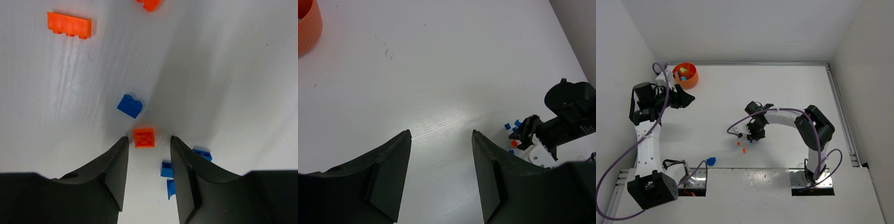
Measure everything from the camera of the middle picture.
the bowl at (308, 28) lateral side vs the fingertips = left
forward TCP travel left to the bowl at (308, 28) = 23 centimeters
